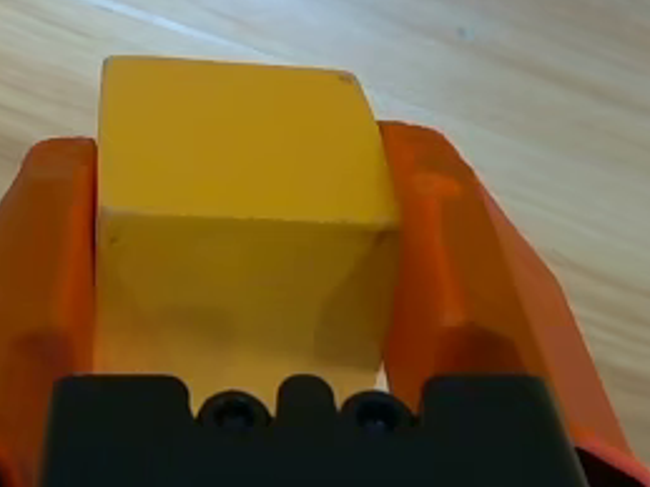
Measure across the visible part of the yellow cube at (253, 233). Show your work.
Actual span ~ 3.8 cm
Endpoints: (99, 230), (398, 236)
Span in the image = sqrt((398 - 99)**2 + (236 - 230)**2) = 299 px
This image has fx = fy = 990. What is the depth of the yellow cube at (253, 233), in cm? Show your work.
Depth = focal length * actual span / span in the image = 990 * 3.8 / 299 = 12.6 cm
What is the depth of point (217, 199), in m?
0.12
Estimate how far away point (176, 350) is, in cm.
13.3
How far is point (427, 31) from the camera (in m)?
0.28
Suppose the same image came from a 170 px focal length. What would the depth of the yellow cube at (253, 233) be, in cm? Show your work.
Depth = focal length * actual span / span in the image = 170 * 3.8 / 299 = 2.2 cm
